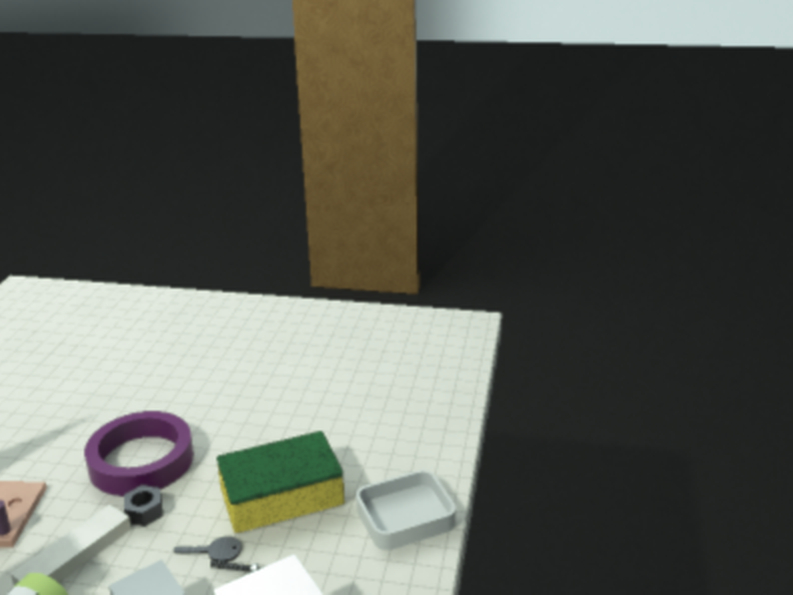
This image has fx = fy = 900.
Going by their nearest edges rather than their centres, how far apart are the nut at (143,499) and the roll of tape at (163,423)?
~0.7cm
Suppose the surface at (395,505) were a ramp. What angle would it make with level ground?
~0°
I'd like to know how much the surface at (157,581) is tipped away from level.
~0°
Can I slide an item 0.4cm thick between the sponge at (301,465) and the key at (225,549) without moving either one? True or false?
true
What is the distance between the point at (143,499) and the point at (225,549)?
~10.4cm
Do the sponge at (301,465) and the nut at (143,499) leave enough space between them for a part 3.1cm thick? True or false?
true
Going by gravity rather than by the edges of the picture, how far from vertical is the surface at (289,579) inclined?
~90°
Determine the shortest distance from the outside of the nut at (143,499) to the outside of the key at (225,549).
~4.3cm
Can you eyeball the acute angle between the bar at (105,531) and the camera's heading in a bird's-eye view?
~37°
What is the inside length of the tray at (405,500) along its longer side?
~7.1cm
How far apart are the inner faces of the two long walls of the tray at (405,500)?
~5.9cm
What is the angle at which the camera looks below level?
~29°
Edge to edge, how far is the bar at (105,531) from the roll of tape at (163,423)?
~2.7cm
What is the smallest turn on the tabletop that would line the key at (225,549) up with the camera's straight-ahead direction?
~89°
